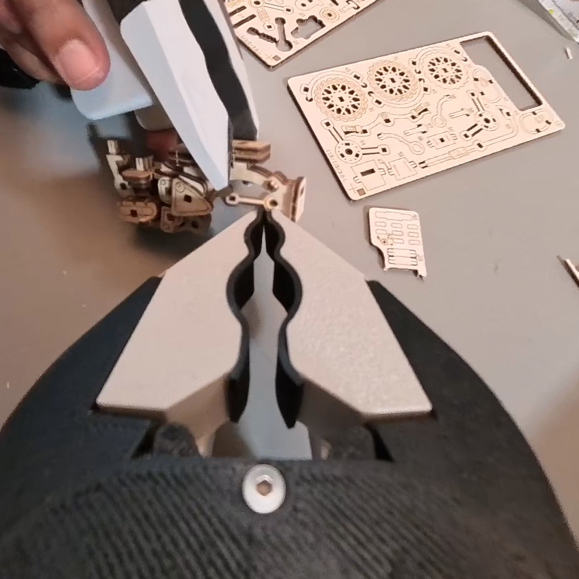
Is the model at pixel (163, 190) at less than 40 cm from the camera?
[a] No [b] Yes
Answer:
b
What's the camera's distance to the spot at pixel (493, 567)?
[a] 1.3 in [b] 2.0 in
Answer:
b
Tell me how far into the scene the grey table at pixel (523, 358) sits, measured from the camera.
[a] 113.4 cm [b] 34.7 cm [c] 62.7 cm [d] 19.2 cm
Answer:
d
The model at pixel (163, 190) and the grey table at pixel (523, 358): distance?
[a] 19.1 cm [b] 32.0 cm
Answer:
a
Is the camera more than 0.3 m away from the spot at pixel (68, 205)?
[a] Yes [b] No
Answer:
b
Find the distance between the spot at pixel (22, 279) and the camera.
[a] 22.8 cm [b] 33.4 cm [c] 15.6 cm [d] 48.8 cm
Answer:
c
